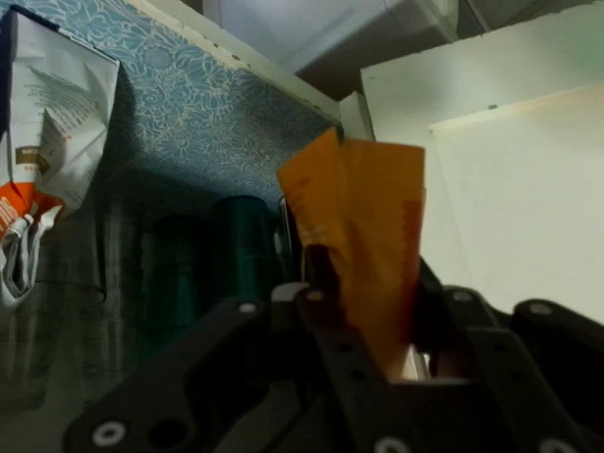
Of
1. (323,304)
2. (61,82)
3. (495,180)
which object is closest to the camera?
(323,304)

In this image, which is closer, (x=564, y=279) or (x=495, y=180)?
(x=564, y=279)

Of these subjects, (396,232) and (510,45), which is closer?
(396,232)

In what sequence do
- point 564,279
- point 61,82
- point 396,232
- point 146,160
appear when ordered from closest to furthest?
point 396,232 → point 61,82 → point 564,279 → point 146,160

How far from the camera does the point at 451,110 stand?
1.189 feet

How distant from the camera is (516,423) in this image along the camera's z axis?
0.077 m

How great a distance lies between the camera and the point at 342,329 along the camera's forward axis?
0.346ft

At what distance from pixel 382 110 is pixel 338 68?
0.480 feet

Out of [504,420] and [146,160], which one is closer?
[504,420]

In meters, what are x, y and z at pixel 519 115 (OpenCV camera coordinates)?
(0.161, -0.083, 0.355)

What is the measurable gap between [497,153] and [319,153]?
9.56 inches

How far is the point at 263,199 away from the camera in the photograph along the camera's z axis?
1.774 ft

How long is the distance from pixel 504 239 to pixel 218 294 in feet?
0.967

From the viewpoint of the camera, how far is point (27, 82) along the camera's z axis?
0.249 meters

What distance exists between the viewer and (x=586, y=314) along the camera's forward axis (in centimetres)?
30.0

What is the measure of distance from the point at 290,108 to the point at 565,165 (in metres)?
0.211

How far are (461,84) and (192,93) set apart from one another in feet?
0.688

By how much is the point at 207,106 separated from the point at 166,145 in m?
0.066

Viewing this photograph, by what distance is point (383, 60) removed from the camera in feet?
1.630

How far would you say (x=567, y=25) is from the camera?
14.31 inches

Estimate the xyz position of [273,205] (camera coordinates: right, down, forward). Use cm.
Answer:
(-3.5, -2.6, 55.9)

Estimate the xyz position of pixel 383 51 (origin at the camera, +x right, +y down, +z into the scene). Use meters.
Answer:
(0.084, -0.182, 0.486)

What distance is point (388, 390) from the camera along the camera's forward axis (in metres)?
0.084
